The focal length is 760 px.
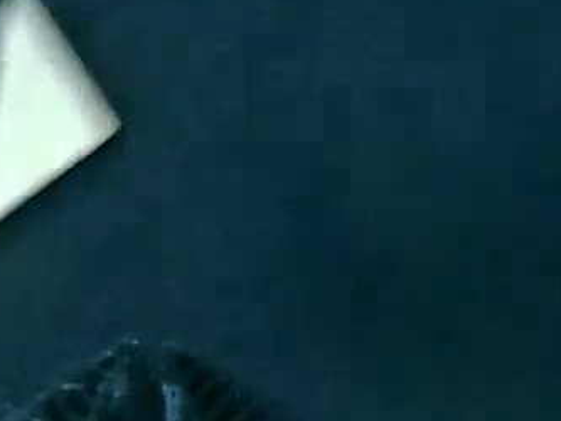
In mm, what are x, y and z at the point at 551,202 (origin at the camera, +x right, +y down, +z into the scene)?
(60, -1, 180)

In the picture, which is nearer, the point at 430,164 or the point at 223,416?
the point at 223,416

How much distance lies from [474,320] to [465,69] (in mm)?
56

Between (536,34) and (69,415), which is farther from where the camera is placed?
(536,34)

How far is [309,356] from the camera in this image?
17.3 cm

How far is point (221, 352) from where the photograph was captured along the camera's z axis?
0.169 meters

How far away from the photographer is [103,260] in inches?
6.48

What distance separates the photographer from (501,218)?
17.8cm

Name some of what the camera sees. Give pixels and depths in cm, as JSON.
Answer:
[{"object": "pale triangle", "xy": [34, 108], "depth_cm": 15.6}]

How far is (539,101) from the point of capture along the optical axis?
7.00 inches

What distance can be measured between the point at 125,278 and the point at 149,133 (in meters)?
0.032

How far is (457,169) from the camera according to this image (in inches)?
6.92

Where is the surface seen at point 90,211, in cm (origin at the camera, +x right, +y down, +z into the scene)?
(-4.1, 0.0, 16.4)

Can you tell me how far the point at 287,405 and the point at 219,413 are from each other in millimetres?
68

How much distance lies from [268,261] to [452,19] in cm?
6.6

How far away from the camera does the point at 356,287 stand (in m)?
0.174

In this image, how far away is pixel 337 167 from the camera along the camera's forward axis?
0.171 meters
